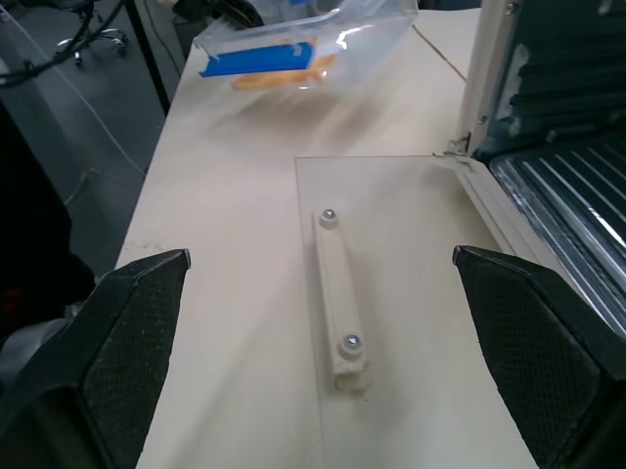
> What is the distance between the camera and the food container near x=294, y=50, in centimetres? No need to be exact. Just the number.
35
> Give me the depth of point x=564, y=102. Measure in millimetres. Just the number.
296
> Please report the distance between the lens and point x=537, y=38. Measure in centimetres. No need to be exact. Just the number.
26
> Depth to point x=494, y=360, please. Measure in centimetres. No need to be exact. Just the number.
8
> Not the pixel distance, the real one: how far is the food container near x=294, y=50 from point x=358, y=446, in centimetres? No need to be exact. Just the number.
32
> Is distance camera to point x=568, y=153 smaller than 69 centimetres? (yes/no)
yes
